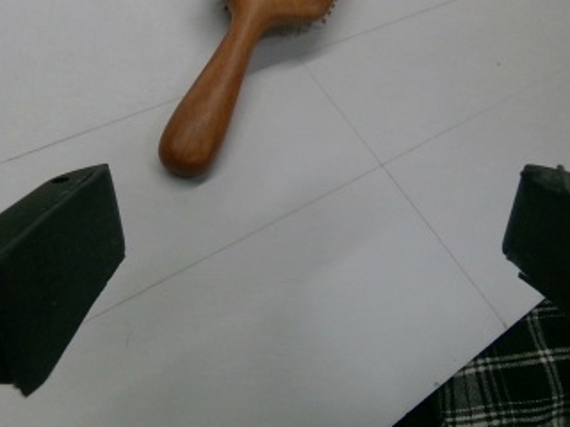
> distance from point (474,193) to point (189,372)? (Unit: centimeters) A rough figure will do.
18 centimeters.
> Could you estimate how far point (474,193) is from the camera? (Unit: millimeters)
227 millimeters.
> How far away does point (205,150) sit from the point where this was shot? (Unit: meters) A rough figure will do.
0.19 meters.
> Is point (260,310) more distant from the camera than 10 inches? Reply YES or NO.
NO.
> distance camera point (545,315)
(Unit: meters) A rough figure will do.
0.20 meters.
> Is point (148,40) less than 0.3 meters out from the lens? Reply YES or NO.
YES.
